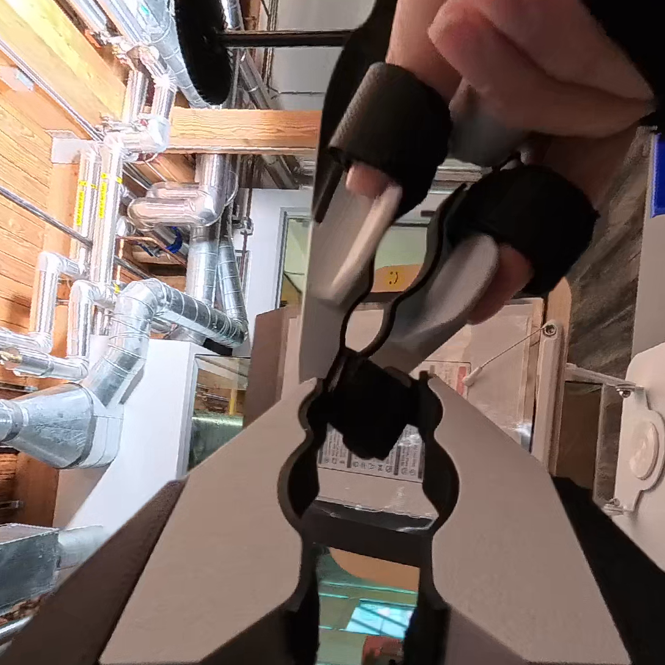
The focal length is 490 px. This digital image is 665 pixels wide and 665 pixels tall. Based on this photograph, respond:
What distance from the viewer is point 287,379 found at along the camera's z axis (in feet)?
1.96

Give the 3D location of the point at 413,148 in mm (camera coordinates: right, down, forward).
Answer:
(22, -44, 133)

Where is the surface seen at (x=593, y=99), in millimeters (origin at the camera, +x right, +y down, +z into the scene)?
(54, -46, 106)

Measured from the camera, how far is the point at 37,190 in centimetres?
340.8

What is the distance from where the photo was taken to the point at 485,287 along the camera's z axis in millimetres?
131

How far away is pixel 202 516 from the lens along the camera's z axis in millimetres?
84

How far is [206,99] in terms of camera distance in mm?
2104

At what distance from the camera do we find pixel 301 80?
5635 mm

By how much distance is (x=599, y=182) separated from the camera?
13.5cm

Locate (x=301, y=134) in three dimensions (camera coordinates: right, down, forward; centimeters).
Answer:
(-14.5, -112.2, 323.5)

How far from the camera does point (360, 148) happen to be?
0.14 metres

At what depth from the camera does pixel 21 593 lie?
222.0 cm

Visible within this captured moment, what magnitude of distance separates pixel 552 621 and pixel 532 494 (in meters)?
0.03
